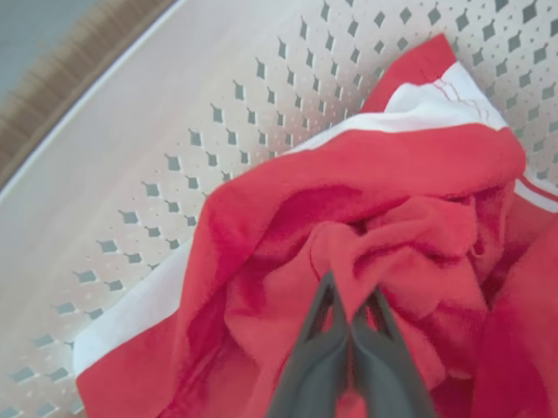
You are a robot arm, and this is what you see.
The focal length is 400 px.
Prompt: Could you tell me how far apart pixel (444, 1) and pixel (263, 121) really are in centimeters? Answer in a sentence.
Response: They're about 9.2 cm apart.

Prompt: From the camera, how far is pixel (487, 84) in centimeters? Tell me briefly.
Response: Around 17.8 cm.

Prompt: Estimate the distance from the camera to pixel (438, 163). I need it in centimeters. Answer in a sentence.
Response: It's 14.4 cm away.

